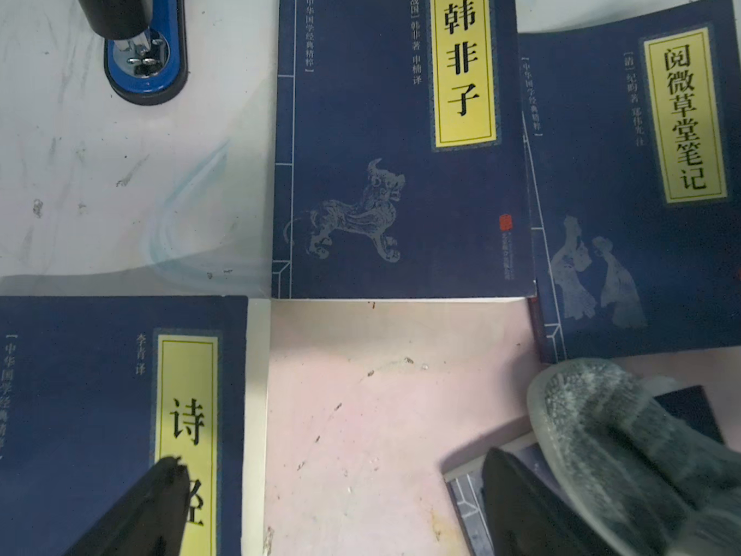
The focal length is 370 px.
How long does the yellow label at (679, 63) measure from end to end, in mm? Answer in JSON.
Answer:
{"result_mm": 93}
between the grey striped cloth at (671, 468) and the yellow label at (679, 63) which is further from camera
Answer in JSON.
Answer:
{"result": "yellow label"}
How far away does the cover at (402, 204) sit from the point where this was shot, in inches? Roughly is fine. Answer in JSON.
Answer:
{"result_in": 7}
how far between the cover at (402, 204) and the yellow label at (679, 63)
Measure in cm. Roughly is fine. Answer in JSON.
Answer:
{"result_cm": 19}
